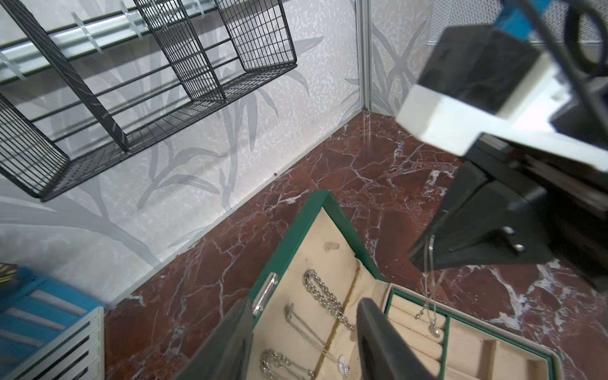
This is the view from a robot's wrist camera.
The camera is 14.7 inches above the tabletop.
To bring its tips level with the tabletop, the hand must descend 10.8 inches.
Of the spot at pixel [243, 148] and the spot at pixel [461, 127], the spot at pixel [243, 148] is lower.
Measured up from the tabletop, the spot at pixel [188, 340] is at 0.0 inches.
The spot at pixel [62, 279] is 3.5 inches above the tabletop.
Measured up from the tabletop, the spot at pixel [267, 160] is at 1.4 inches.
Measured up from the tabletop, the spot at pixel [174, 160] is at 6.5 inches.
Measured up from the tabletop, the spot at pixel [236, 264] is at 0.0 inches.
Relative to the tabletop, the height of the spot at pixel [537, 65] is 13.0 inches.
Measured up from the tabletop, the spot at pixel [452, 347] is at 1.7 inches.
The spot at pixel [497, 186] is 10.5 inches above the tabletop.
